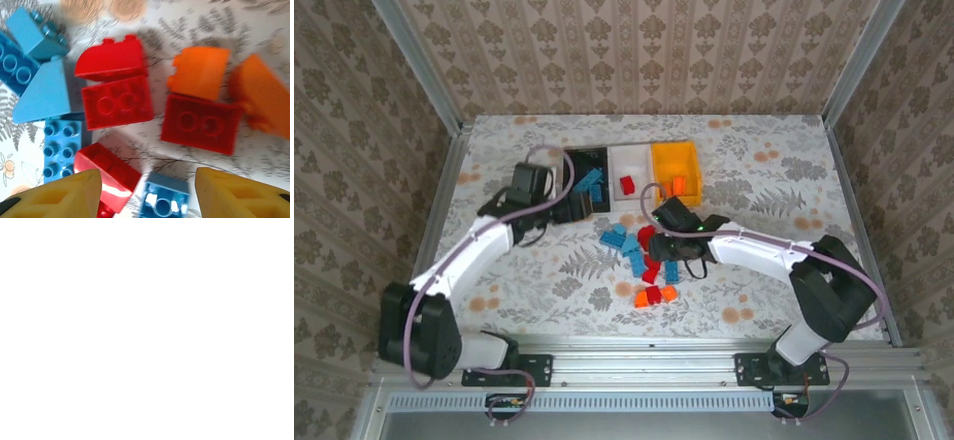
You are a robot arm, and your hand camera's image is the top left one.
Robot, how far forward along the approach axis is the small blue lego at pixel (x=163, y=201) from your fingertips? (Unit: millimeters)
Still 16 millimeters.
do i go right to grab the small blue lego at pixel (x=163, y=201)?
Yes.
